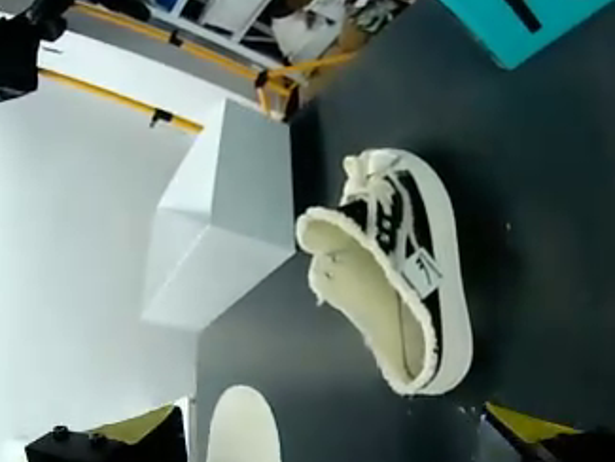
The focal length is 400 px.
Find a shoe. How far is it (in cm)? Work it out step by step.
Position in the image: (366, 286)
Edges: (312, 286), (458, 264)
Size in the image = sqrt((458 - 312)^2 + (286 - 264)^2) = 148 px
Real size ≈ 13.2 cm
Depth = focal length * real size / size in the image = 400 * 13.2 / 148 = 35.7 cm
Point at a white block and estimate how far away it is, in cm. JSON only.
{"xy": [224, 216], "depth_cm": 53.5}
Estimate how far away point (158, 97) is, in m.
1.944
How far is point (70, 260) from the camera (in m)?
1.409
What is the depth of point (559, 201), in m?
0.288
